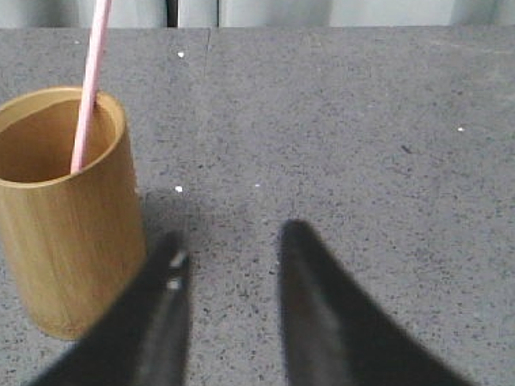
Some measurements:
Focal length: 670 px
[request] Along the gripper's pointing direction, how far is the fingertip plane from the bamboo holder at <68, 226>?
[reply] 19.2 centimetres
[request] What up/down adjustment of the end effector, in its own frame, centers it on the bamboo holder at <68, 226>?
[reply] down by 10.8 centimetres
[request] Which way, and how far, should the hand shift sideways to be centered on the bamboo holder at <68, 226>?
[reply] left by 8.5 centimetres
